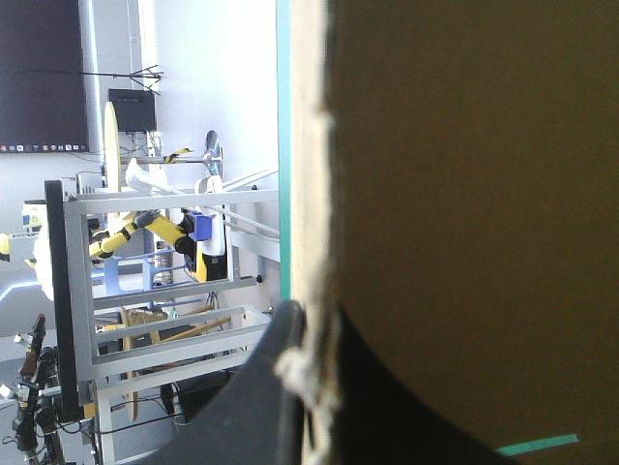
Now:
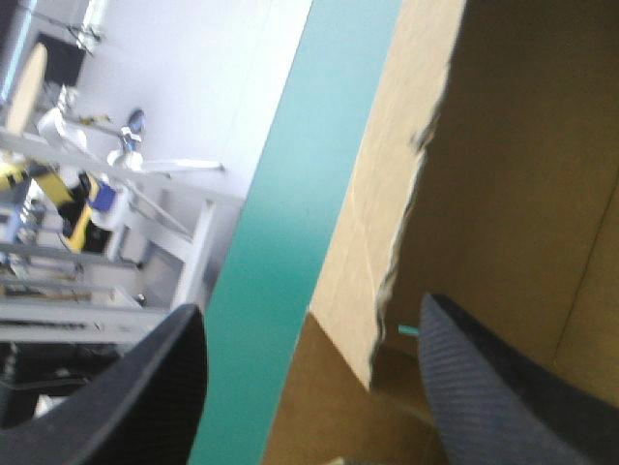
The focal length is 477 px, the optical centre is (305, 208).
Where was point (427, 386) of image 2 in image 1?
on the gripper
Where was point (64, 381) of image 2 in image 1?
hidden
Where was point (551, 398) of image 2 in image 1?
on the gripper
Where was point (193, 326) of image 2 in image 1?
on the gripper
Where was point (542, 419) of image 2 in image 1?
on the gripper
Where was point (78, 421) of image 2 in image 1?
on the gripper
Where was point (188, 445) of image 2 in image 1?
on the gripper
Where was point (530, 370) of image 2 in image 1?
on the gripper
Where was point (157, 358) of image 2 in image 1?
on the gripper
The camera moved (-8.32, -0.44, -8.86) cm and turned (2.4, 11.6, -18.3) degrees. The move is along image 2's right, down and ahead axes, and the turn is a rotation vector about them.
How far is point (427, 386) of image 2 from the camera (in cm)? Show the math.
Same point in image 1: it moves with the camera, so can't triangulate
Depth by eye ~ 11.3 cm
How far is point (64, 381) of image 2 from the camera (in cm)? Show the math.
Same point in image 1: hidden, so can't triangulate
Depth by eye ~ 282.9 cm
